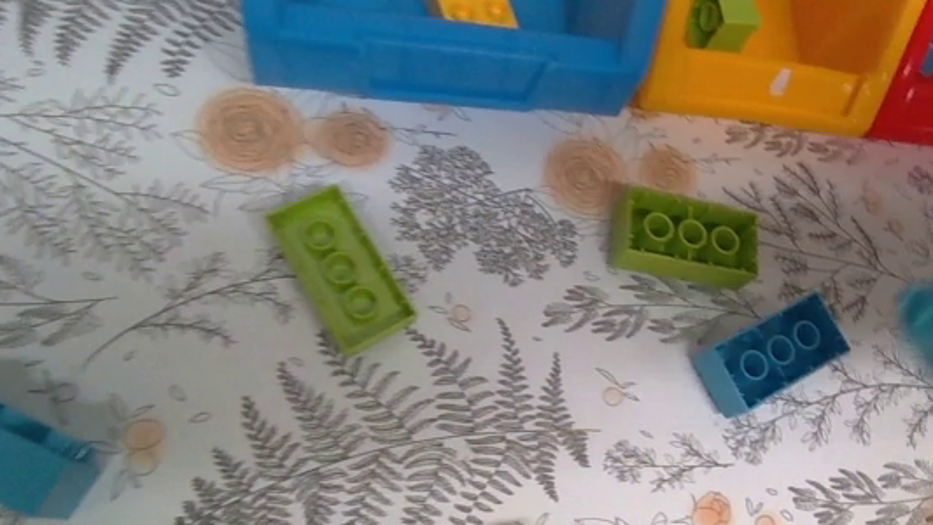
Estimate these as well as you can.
(1) In which direction, leftward or rightward from the camera, would a sideways sweep of the green brick @ (335, 258) bring it into contact with the lime-green brick @ (723, 21)?
Solution: rightward
(2) With the origin at the lime-green brick @ (723, 21) and x increasing to the left in the image, is the green brick @ (335, 258)'s x coordinate negative or positive?
Solution: positive
